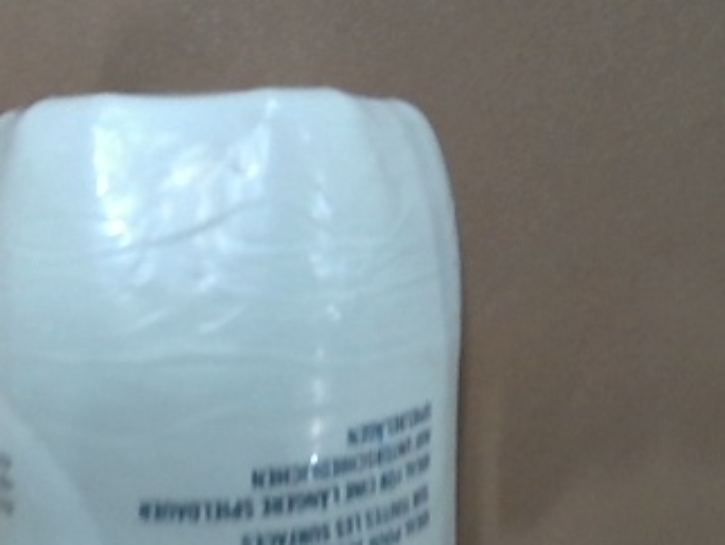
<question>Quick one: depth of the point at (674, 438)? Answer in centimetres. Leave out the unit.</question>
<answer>18</answer>
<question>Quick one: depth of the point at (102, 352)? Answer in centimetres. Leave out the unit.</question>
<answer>11</answer>
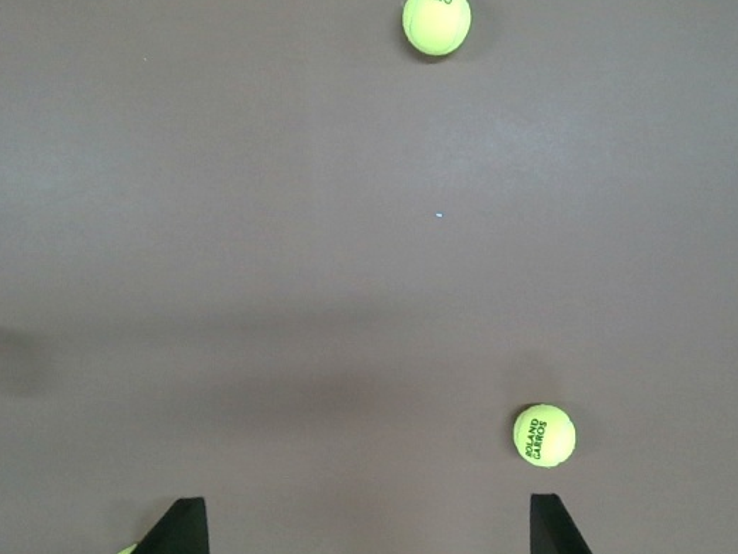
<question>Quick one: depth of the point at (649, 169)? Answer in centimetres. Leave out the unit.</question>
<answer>59</answer>
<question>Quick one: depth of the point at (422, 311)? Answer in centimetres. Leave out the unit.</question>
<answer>63</answer>
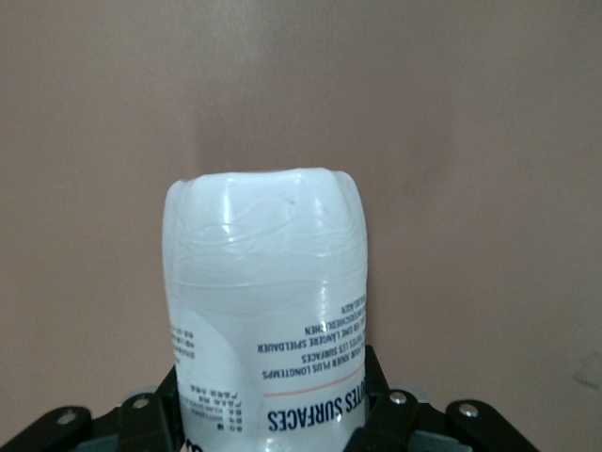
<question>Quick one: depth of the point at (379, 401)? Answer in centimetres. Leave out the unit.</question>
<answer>11</answer>
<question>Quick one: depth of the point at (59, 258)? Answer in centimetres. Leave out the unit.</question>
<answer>23</answer>
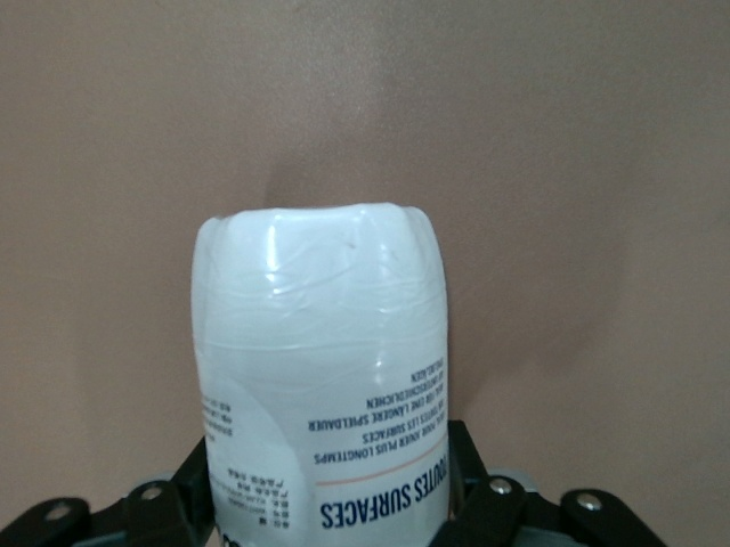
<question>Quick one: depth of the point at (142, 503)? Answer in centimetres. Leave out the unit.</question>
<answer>11</answer>
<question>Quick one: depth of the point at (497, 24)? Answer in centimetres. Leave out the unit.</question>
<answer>16</answer>
